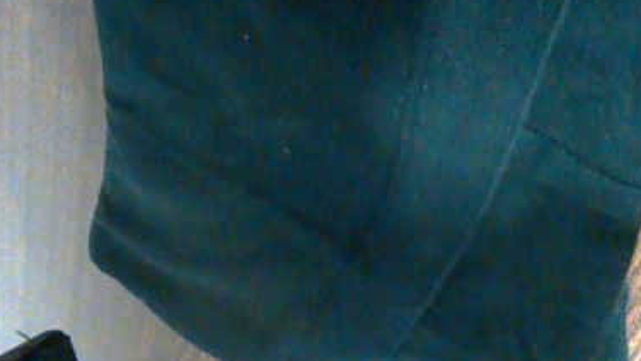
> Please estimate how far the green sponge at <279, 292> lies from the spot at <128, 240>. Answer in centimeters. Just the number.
Green sponge not found.
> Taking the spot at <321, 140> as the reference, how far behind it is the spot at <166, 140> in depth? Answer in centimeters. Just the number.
3.3
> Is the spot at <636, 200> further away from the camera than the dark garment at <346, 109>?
No.
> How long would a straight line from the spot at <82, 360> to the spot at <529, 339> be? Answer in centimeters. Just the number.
10.5
